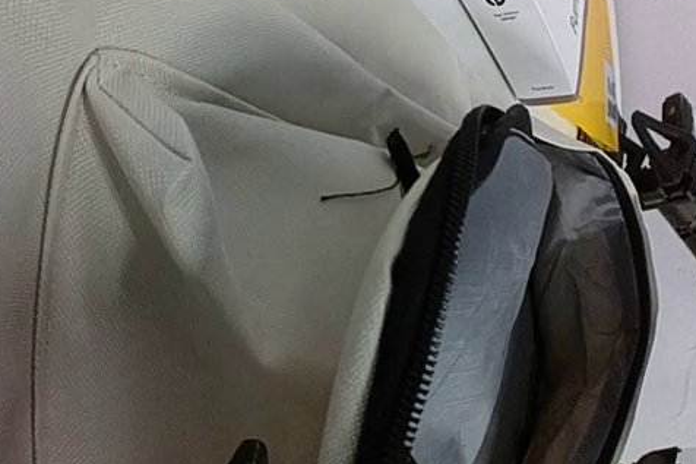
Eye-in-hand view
bag position in the image ... (x=167, y=229)
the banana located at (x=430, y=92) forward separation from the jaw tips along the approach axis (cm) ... banana not found
